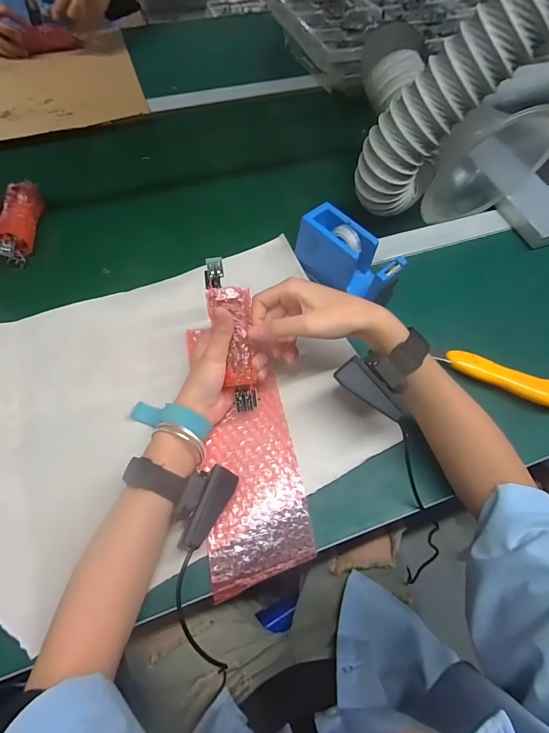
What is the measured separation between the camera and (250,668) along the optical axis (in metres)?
0.478

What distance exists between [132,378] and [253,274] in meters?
0.202

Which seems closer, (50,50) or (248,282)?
(248,282)

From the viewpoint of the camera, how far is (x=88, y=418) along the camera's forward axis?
1.266 feet

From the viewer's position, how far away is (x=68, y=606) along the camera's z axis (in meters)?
0.259

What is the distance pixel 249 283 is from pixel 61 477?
30.4 cm

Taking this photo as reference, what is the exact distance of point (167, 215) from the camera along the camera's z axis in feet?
1.911

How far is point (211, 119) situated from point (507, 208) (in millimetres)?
524

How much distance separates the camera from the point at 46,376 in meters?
0.400

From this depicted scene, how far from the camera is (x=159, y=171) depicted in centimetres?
60.3

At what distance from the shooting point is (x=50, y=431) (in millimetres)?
377

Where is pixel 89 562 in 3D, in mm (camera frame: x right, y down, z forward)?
(-138, 147, 272)

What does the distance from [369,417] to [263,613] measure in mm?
466

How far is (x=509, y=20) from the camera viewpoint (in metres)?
0.298

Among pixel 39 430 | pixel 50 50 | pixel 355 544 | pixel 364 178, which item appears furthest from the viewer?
pixel 50 50

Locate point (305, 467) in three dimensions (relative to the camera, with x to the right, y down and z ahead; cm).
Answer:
(3.1, 10.1, 36.4)

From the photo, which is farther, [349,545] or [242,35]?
[242,35]

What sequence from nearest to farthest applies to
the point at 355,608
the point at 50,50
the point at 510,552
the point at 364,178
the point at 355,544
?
the point at 510,552 → the point at 364,178 → the point at 355,608 → the point at 355,544 → the point at 50,50

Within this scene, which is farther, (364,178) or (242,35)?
(242,35)

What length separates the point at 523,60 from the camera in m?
0.312

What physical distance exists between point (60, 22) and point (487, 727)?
3.620ft

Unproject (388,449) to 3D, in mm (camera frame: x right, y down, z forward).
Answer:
(115, 84, 370)

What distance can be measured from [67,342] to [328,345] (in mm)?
304
